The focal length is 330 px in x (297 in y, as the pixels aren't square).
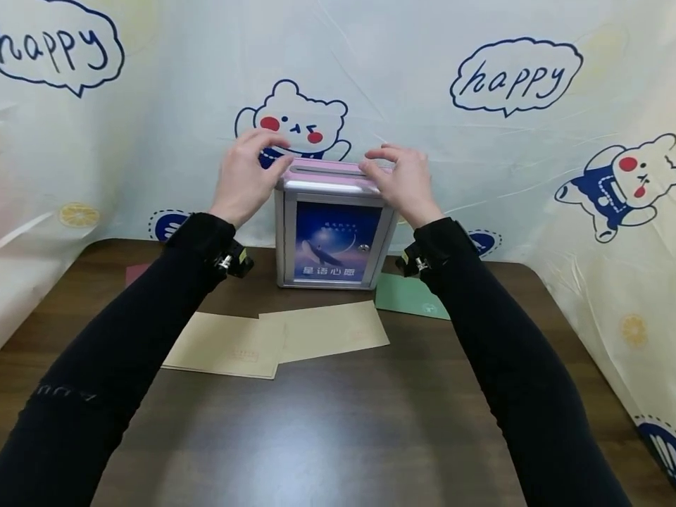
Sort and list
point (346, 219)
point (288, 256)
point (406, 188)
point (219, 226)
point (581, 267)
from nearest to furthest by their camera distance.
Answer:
point (219, 226), point (406, 188), point (346, 219), point (288, 256), point (581, 267)

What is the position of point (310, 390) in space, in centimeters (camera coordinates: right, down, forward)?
(-4.2, 24.1, 52.4)

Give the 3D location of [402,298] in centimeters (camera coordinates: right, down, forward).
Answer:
(13.5, 10.5, 68.3)

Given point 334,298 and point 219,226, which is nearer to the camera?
point 219,226

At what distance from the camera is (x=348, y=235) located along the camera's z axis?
0.564m

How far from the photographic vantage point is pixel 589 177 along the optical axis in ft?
2.058

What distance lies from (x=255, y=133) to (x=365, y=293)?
0.403 meters

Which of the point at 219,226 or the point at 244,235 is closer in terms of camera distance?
the point at 219,226

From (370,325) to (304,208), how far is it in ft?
0.910

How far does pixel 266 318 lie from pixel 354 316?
16.5 centimetres

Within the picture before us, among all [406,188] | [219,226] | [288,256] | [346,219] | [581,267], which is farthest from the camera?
[581,267]

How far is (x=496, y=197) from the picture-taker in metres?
0.649

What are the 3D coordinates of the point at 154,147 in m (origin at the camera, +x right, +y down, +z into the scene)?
(-0.306, -0.196, 0.565)

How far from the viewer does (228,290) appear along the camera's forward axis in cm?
66.3

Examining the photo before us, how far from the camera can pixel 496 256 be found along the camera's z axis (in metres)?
0.798

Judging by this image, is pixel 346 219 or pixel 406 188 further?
pixel 346 219

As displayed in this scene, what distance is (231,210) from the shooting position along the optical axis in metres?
0.395

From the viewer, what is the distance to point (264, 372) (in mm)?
530

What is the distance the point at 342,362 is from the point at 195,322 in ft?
0.878

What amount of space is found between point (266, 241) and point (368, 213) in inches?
12.43

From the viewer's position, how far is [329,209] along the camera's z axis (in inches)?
20.56

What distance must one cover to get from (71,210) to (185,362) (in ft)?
1.214

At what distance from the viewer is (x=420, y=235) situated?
388 mm
